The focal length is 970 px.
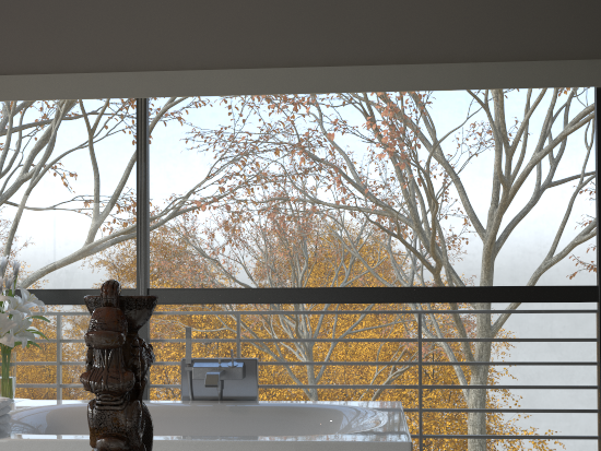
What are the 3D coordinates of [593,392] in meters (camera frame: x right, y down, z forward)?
(2.19, 1.25, 7.20)

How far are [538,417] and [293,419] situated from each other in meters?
2.96

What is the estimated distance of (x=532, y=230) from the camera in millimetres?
7356

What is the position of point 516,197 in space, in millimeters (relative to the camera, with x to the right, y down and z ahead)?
(1639, -213, 7412)

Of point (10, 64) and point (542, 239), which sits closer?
point (10, 64)

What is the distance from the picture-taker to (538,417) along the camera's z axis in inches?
276

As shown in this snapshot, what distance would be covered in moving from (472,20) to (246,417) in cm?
255

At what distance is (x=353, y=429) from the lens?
4.43 m

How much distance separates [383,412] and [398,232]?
12370mm

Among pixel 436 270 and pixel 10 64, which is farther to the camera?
pixel 436 270

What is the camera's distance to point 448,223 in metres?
7.29

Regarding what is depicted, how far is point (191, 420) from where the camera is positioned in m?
4.71

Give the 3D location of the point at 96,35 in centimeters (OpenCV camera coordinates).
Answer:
(-118, -110, 566)

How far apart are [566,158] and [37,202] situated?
4.13m

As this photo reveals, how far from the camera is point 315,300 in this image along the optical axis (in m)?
5.49

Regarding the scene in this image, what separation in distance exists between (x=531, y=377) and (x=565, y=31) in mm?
2710

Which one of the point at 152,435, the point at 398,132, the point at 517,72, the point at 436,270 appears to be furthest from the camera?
the point at 436,270

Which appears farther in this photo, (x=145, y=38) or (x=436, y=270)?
(x=436, y=270)

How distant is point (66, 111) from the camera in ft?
62.2

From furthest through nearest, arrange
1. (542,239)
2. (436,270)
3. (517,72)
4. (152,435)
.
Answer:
(436,270) > (542,239) > (517,72) > (152,435)

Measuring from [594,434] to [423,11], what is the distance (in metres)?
3.46

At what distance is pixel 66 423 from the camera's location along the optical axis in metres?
4.67

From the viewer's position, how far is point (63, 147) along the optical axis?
783 cm
